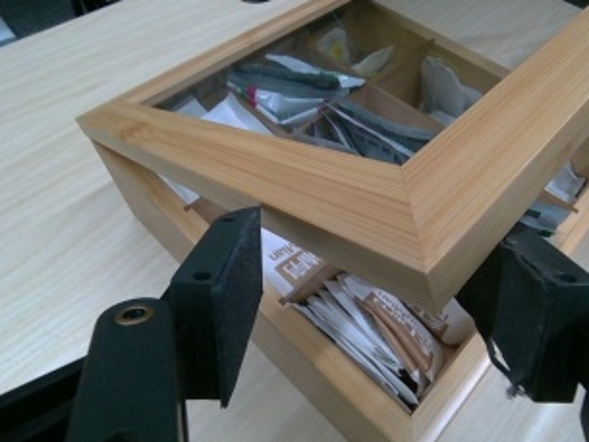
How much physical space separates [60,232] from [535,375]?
0.990ft

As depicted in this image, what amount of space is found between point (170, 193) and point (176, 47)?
0.855 ft

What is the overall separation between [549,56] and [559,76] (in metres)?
0.016

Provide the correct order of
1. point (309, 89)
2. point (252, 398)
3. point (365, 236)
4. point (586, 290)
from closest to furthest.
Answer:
point (586, 290), point (365, 236), point (252, 398), point (309, 89)

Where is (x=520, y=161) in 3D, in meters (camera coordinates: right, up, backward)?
(0.049, 0.013, -0.086)

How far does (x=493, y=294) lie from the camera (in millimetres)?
84

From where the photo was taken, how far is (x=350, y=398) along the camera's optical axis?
0.157 m

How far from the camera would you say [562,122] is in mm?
90

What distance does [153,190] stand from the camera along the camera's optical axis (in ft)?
0.711

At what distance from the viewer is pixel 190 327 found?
7.5 centimetres

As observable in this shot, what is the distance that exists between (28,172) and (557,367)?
1.184 feet

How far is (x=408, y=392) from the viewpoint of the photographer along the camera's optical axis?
6.45 inches

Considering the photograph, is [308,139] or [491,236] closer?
[491,236]

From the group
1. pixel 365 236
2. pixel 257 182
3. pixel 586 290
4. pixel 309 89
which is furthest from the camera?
pixel 309 89

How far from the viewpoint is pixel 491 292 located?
0.278ft

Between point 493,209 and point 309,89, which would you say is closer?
point 493,209

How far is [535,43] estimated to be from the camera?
409mm

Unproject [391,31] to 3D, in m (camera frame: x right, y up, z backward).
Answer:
(0.073, 0.142, -0.307)

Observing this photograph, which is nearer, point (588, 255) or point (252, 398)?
point (252, 398)

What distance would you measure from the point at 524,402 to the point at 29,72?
47.2 centimetres

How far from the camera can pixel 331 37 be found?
30.0 centimetres

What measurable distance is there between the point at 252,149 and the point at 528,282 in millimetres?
100

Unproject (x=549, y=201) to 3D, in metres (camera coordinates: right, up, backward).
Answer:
(0.133, 0.010, -0.208)
